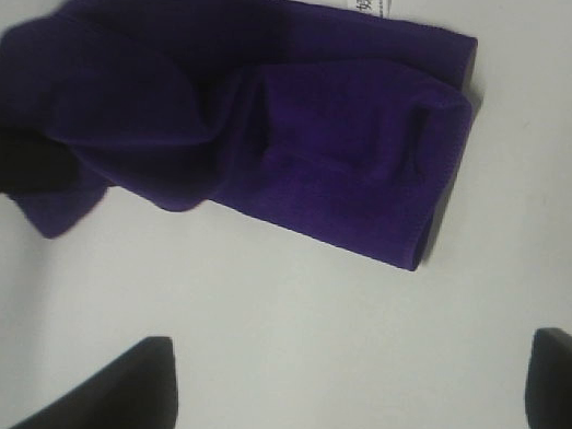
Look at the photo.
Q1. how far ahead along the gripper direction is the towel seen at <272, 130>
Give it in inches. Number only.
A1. 8.6

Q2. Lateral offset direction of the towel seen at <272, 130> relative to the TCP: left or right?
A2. left

